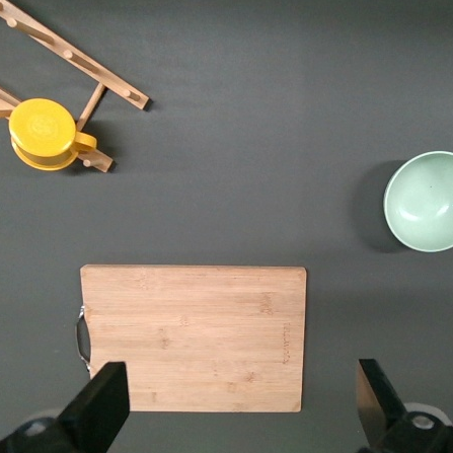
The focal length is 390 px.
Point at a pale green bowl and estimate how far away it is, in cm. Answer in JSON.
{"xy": [435, 202], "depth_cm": 56.2}
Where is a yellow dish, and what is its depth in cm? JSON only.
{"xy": [44, 135], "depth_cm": 44.1}
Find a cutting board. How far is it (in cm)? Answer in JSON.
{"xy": [196, 335], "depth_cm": 59.6}
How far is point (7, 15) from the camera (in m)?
0.46
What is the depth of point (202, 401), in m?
0.62
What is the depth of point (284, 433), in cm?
65.0
